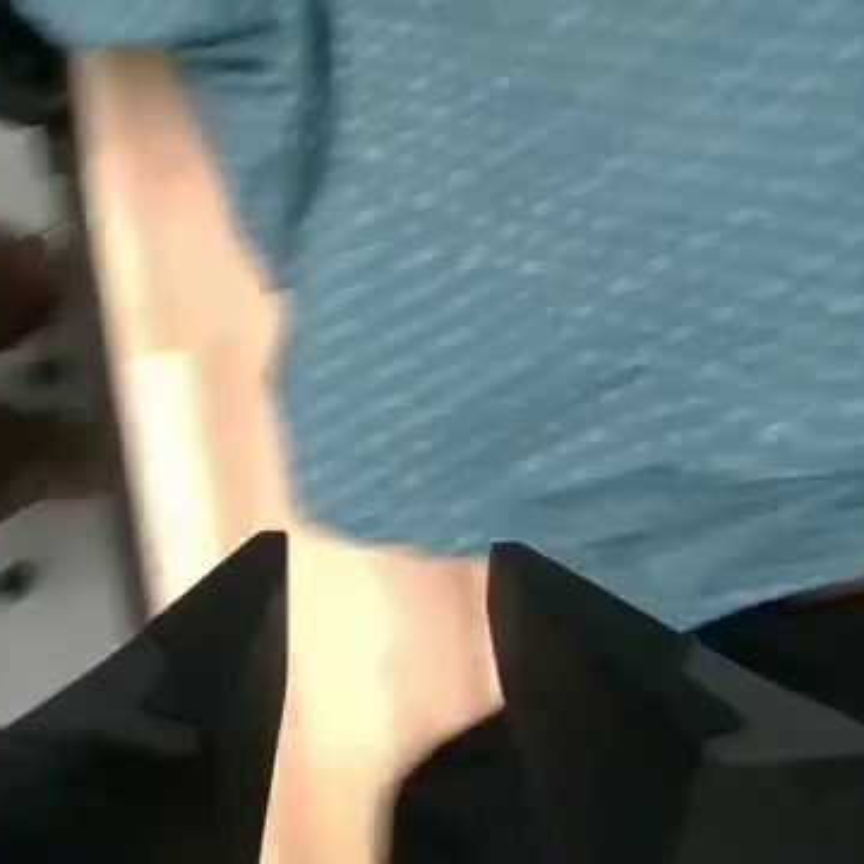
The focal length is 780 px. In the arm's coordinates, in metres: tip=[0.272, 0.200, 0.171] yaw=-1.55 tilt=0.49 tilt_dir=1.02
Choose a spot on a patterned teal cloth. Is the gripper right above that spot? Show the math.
Patterned teal cloth: at (666, 236)
Where the gripper would land: (519, 474)
Gap right in the image ~ 0.032 m
Gap up in the image ~ 0.060 m
Image right, in the arm's axes = (cos(yaw), sin(yaw)) = (cos(-1.55), sin(-1.55)) = (0.021, -1.000)
Image up, in the arm's axes = (-sin(yaw), cos(yaw)) = (1.000, 0.021)
Move = gap right * image right + gap up * image up = 0.032 * (0.021, -1.000) + 0.060 * (1.000, 0.021) = (0.061, -0.031) m
Goal = tip + move = (0.272, 0.200) + (0.061, -0.031) = (0.333, 0.169) m
Distance to move = sqrt(0.061**2 + (-0.031)**2) = 0.068 m
Lined up (within 0.02 m)? 0.068 >= 0.02, so no
